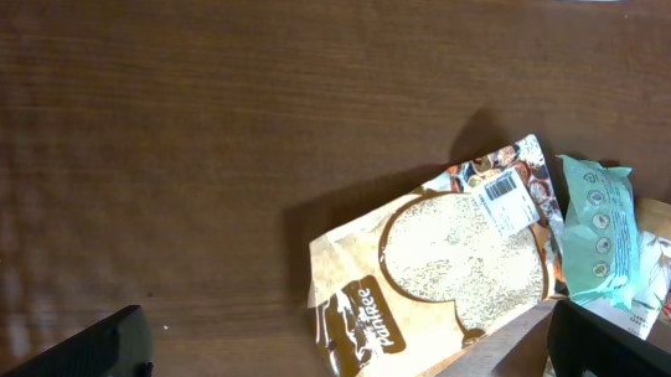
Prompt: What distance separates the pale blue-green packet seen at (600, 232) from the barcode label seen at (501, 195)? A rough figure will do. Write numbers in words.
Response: eight centimetres

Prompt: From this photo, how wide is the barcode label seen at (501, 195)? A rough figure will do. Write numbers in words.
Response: four centimetres

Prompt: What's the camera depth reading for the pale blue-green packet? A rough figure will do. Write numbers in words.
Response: thirty centimetres

